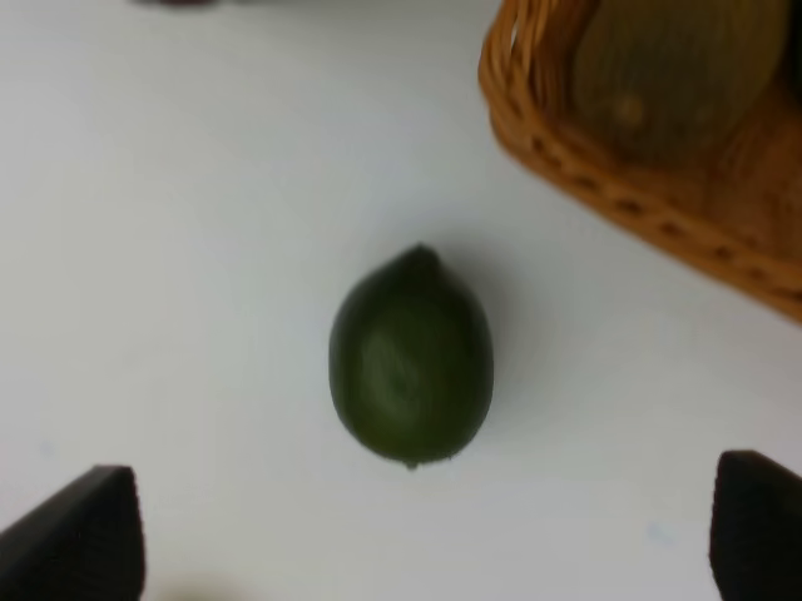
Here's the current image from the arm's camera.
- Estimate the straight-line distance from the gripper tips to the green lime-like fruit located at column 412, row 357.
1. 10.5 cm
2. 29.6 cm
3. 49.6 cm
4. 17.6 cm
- 1.
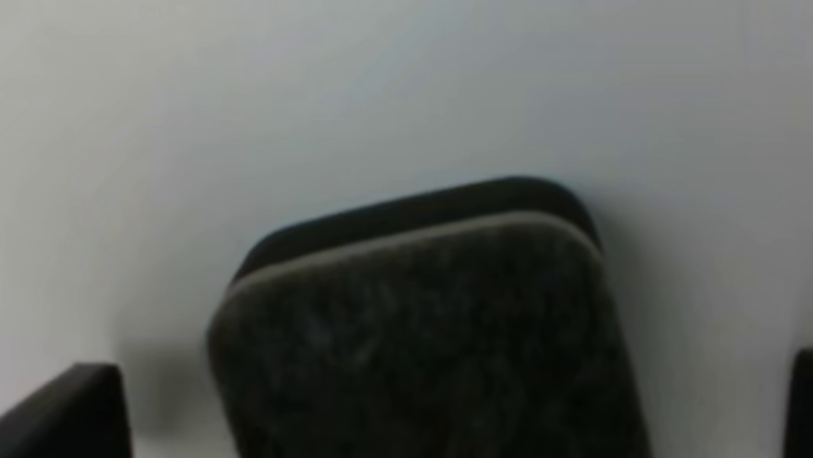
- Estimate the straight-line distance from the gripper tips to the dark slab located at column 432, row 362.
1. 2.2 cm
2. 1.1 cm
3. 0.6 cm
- 1.
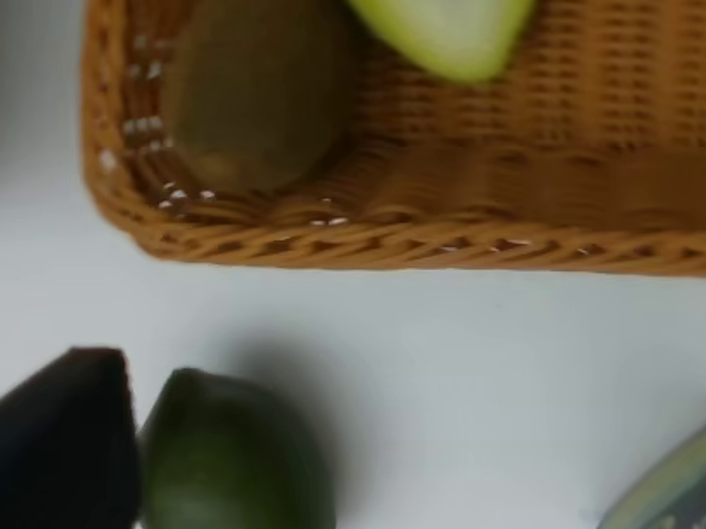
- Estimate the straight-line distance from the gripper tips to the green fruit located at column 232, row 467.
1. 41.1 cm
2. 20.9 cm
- 2.
